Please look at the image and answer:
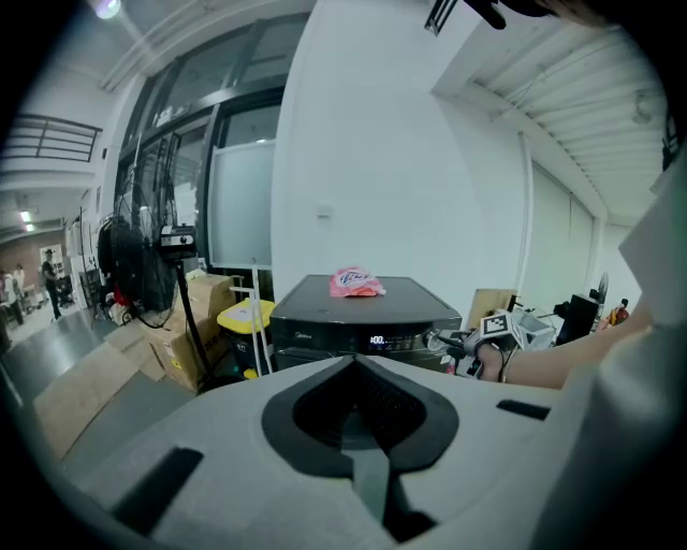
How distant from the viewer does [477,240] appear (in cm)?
112.6

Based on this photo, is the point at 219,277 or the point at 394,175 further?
the point at 219,277

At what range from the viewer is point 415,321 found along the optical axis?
42.7cm

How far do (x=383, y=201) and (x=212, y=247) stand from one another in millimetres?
1731

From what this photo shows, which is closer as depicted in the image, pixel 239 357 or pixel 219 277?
pixel 239 357

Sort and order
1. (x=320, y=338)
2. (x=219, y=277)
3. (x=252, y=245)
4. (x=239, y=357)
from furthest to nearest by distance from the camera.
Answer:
(x=252, y=245), (x=219, y=277), (x=239, y=357), (x=320, y=338)

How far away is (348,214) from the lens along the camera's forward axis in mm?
1066

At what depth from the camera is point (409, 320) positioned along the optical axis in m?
0.429

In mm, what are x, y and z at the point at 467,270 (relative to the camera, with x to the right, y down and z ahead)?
(994, -50, 1186)

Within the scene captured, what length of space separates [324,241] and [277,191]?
48.3 centimetres

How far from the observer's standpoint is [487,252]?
1155 millimetres

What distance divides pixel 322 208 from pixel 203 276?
1.230m

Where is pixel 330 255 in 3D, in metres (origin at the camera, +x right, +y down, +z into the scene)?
(-0.131, -0.148, 1.132)

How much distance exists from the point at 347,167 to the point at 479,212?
1.103 meters

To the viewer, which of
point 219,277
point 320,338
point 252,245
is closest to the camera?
point 320,338

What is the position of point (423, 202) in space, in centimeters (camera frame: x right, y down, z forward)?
(53.6, -53.0, 105.0)

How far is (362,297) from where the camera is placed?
60.1 cm

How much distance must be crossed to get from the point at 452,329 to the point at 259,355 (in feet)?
3.253

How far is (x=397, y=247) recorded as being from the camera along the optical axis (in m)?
1.127

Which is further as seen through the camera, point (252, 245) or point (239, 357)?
point (252, 245)

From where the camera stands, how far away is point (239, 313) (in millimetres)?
958

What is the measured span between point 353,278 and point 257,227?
120.9cm

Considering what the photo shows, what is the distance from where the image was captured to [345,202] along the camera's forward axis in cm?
104.5
